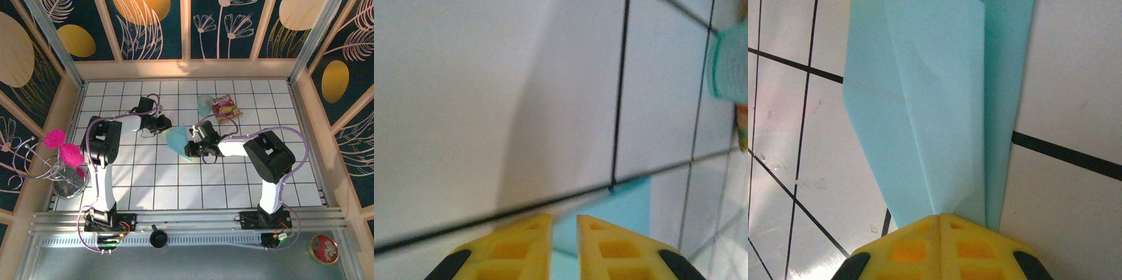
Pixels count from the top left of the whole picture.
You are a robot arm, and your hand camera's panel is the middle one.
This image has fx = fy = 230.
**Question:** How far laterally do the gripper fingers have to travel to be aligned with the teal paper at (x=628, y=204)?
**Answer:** 3.7 cm to the right.

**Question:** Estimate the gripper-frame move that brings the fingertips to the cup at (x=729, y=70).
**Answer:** 12.0 cm to the right, then 4.5 cm up, then 10.2 cm forward.

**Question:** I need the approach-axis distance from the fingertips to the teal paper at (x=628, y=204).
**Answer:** 3.3 cm.

